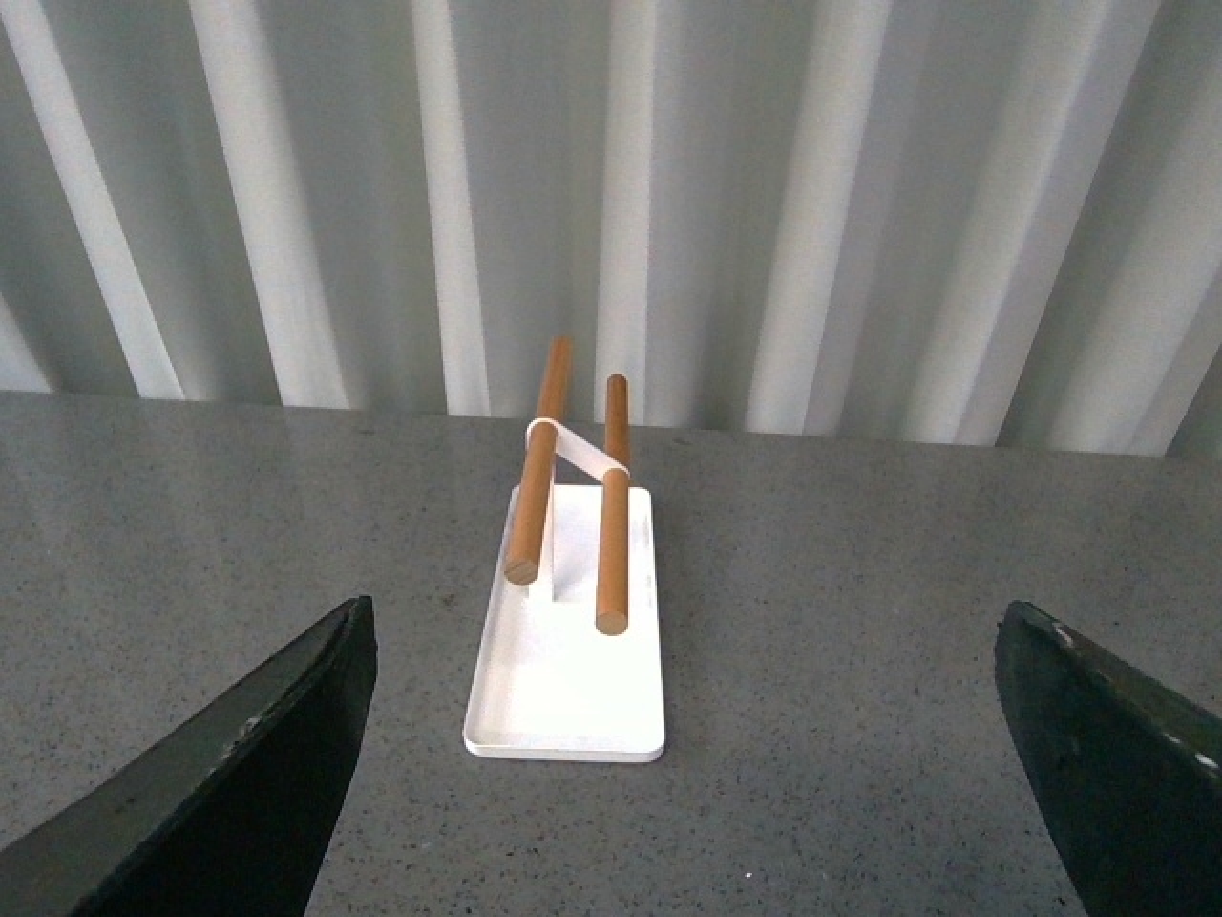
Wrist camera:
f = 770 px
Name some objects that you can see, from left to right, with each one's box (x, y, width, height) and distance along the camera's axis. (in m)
white tray: [464, 485, 200, 277]; 0.437 m
brown wooden rod: [504, 336, 67, 249]; 0.322 m
brown wooden rod: [596, 374, 34, 262]; 0.343 m

